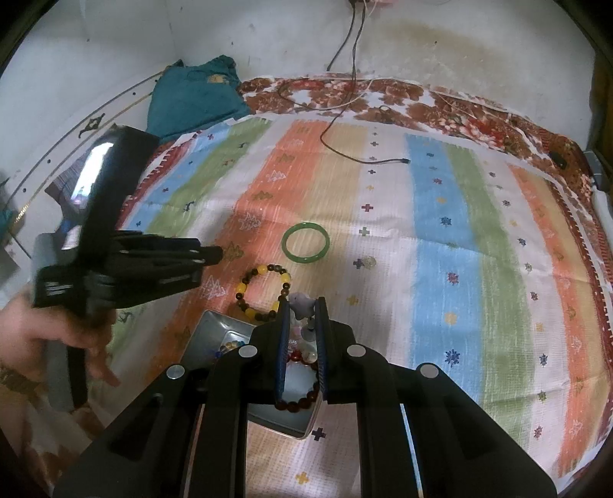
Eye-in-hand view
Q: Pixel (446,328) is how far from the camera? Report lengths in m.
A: Roughly 0.252 meters.
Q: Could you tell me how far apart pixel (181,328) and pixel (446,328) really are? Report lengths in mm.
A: Roughly 348 millimeters.
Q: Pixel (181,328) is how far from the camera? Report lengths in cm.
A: Roughly 27.3 centimeters.
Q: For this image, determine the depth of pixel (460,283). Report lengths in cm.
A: Roughly 28.4 centimeters.
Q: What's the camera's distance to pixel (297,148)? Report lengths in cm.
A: Roughly 51.5 centimeters.
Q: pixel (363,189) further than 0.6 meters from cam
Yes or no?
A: No.
